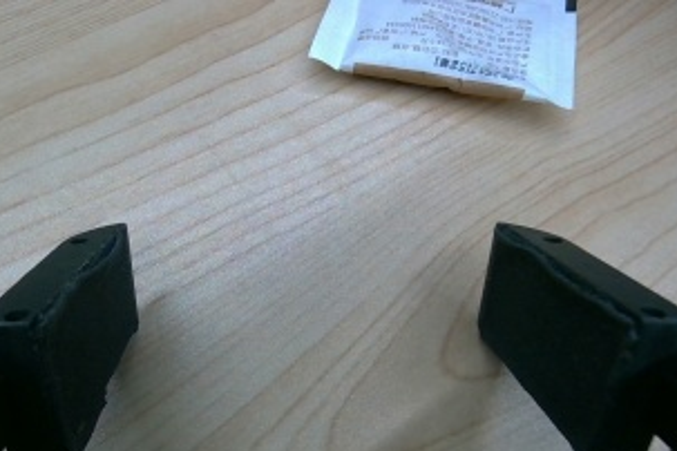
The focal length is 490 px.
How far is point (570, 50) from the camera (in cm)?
12.6
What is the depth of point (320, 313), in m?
0.104
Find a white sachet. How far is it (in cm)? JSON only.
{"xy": [456, 45], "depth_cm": 12.6}
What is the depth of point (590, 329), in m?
0.062
